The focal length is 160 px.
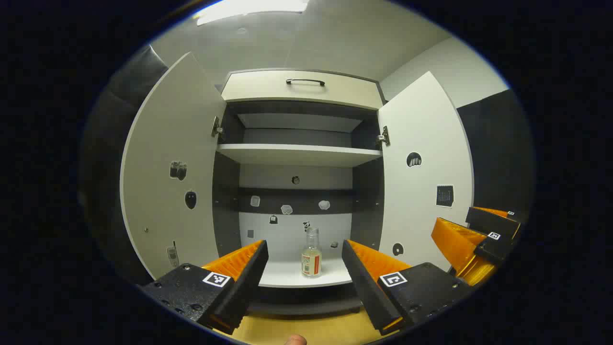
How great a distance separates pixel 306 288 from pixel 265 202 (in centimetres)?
39.7

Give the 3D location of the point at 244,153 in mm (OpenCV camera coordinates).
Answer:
(-186, -75, 427)

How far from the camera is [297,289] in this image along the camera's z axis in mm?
351

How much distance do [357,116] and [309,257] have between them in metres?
0.52

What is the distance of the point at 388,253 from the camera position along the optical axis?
0.31 m

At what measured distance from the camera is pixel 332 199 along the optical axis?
2.016 ft

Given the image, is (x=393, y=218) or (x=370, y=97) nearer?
(x=393, y=218)

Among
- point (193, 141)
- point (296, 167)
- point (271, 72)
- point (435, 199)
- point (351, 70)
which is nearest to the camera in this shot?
point (435, 199)

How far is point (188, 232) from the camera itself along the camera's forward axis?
210mm

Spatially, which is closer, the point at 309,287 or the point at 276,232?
the point at 309,287

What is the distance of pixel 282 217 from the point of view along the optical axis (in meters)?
0.59

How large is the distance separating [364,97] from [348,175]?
14.20 inches

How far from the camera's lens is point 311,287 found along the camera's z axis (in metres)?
0.35

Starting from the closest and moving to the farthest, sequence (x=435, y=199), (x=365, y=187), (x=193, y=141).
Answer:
(x=435, y=199), (x=193, y=141), (x=365, y=187)

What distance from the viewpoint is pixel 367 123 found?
0.49 meters

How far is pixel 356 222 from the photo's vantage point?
56.7 centimetres

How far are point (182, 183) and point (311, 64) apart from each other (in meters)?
1.90

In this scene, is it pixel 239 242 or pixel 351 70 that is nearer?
pixel 239 242

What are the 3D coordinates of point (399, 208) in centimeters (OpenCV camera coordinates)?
(22.5, 9.1, 31.4)

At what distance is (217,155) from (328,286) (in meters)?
0.54

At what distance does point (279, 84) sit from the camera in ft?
1.24

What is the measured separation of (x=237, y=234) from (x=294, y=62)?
6.257 feet

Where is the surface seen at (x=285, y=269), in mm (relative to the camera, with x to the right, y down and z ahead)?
(-72, 365, 429)
